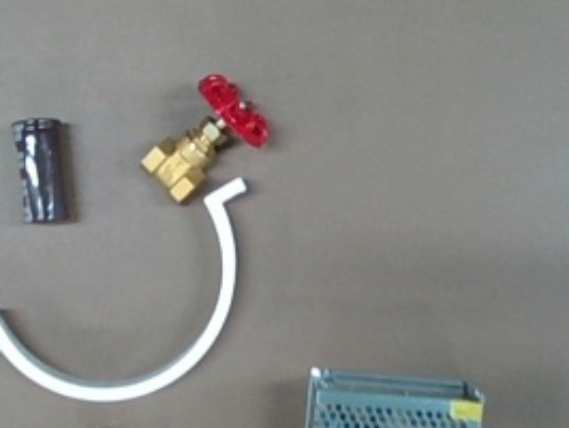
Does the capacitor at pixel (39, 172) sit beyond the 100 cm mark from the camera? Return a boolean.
False
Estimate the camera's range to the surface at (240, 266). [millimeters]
The camera sees the surface at (240, 266) at a depth of 522 mm.
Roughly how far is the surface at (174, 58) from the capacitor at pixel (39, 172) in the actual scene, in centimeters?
Measured point to point, the surface at (174, 58) and the capacitor at pixel (39, 172) are 10.9 cm apart.
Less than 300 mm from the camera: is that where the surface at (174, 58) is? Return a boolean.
False
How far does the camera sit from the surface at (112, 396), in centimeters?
From the viewpoint of this photo, the surface at (112, 396) is 49.4 cm away.
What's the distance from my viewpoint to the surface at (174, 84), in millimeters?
Looking through the camera, the surface at (174, 84) is about 520 mm away.
